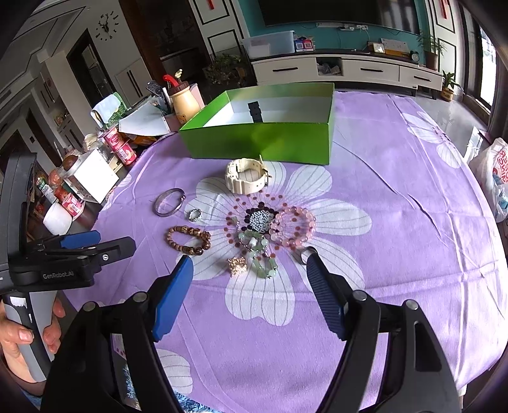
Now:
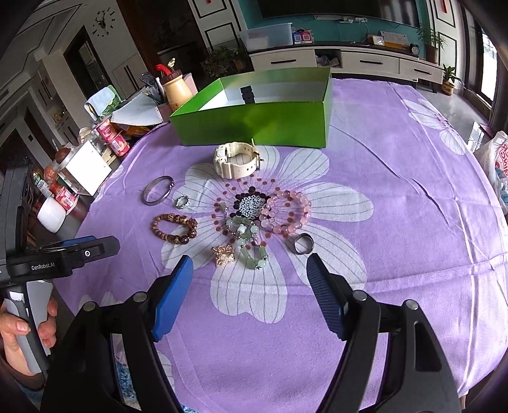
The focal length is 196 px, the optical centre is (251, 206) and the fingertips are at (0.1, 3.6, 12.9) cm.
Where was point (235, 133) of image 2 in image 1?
[242, 147]
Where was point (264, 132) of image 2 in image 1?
[271, 148]
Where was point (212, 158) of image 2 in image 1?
[223, 174]
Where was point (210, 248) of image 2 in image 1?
[225, 260]
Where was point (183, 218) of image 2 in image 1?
[197, 231]
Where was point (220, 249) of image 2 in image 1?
[234, 261]
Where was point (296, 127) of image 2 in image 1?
[302, 145]
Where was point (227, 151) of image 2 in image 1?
[237, 167]
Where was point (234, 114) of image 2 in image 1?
[242, 131]
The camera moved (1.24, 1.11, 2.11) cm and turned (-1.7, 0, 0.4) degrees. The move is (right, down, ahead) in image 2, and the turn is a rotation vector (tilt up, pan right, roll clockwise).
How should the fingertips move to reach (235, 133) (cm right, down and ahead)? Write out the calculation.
Same point in image 1: (242, 147)
Lens distortion: too large to triangulate
Depth by eye ~ 30.1 cm
Right of the camera ~ -2.6 cm
Down from the camera ~ -11.9 cm
From the fingertips = (right, down, depth) - fingertips = (-2.6, -11.9, 30.1) - (0.1, 3.6, 12.9) = (-2.7, -15.5, 17.2) cm
Between the fingers? no
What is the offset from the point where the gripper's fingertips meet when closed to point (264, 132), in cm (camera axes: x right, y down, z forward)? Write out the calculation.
Same point in image 1: (271, 148)
Lens distortion: too large to triangulate
Depth by eye ~ 27.9 cm
Right of the camera ~ 2.0 cm
Down from the camera ~ -11.1 cm
From the fingertips = (right, down, depth) - fingertips = (2.0, -11.1, 27.9) - (0.1, 3.6, 12.9) = (1.9, -14.7, 15.0) cm
Between the fingers? no
